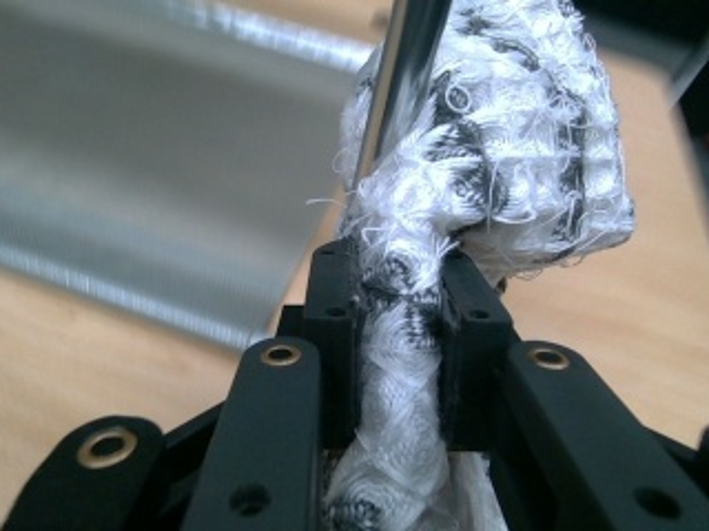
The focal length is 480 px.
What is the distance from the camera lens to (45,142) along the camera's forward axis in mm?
241

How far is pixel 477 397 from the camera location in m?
0.080

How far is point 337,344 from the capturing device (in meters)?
0.078

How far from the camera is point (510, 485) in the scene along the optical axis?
7.3cm

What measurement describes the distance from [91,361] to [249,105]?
18.9 cm

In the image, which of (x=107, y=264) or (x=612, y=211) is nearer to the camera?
(x=612, y=211)

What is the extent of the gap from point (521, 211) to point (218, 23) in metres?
0.354

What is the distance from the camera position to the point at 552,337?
0.698ft

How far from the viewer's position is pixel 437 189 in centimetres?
9.4

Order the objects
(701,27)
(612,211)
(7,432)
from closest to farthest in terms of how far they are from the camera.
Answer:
(612,211), (7,432), (701,27)

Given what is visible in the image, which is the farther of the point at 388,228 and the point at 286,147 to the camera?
the point at 286,147

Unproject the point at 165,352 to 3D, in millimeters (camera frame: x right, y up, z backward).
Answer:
(-69, -32, -175)

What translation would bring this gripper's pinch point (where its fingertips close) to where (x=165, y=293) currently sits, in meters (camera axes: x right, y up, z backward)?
(-0.083, -0.005, -0.080)

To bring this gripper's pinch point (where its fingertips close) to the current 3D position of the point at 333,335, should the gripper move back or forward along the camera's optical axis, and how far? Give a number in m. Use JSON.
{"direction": "back", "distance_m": 0.035}

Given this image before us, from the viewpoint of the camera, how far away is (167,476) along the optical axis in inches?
2.36

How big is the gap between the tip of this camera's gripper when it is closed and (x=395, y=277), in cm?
2.5

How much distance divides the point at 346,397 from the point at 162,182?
193mm

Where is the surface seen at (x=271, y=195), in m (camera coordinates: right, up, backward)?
(-0.042, 0.036, -0.244)

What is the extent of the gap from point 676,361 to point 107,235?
0.848 ft

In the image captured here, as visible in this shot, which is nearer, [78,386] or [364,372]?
[364,372]

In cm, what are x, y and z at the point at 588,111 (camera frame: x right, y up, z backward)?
(5.5, 3.6, -11.4)

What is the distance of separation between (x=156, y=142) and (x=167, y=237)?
0.073 m

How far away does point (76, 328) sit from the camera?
175 millimetres

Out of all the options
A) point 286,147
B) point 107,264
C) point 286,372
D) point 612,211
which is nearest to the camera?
point 286,372

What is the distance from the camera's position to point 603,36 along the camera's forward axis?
1.488 metres

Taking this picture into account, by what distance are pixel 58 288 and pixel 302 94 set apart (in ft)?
0.652

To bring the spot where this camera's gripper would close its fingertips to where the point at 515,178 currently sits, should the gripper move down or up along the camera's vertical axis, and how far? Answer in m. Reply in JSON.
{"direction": "up", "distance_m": 0.024}
